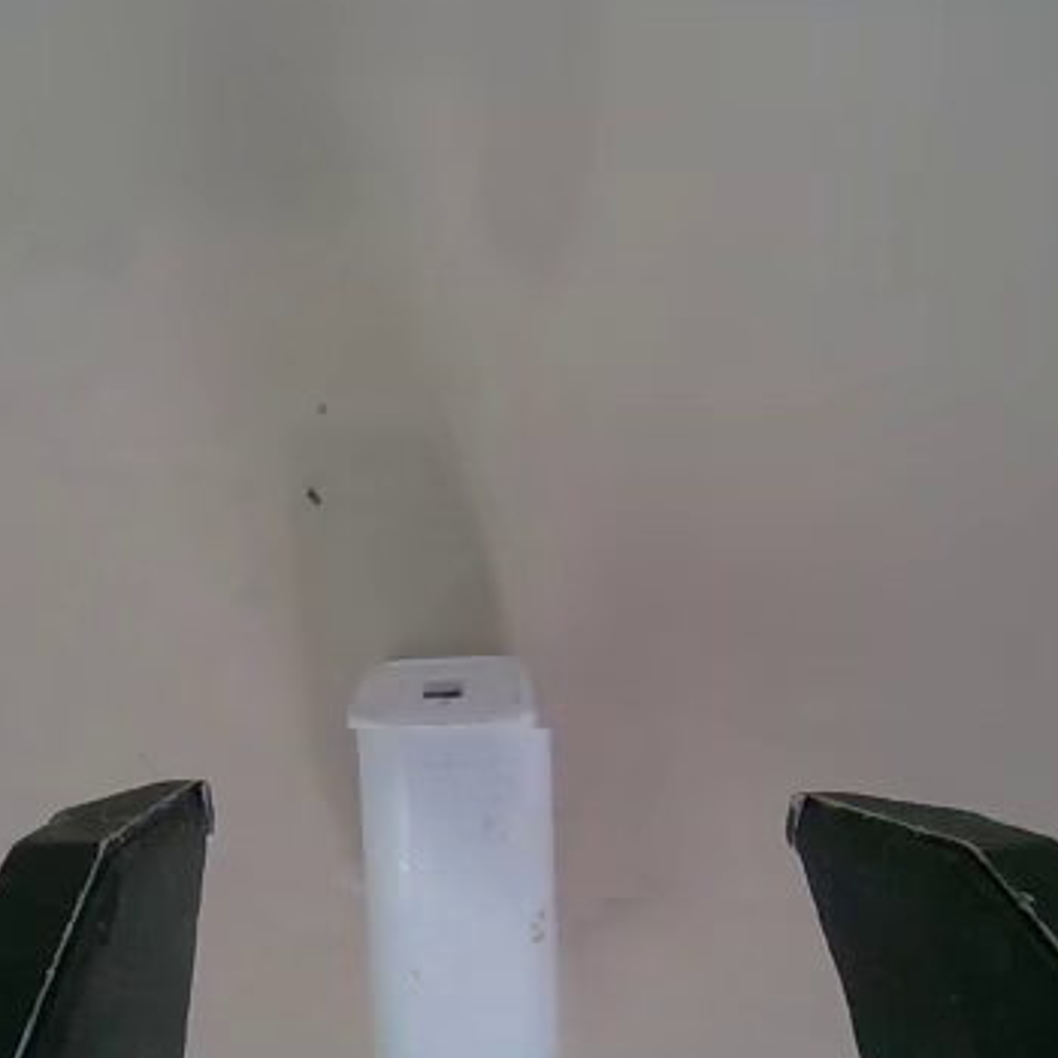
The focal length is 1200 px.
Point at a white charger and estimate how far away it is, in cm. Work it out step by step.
Pixel: (460, 872)
Edge pixels: (367, 902), (553, 886)
Size in the image = √((553 - 367)² + (902 - 886)²) = 187 px
True size ≈ 2.3 cm
Distance from the camera = focal length × true size / size in the image = 1200 × 2.3 / 187 = 14.8 cm
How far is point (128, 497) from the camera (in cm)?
16.1
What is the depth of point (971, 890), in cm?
7.7
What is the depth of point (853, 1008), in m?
0.10
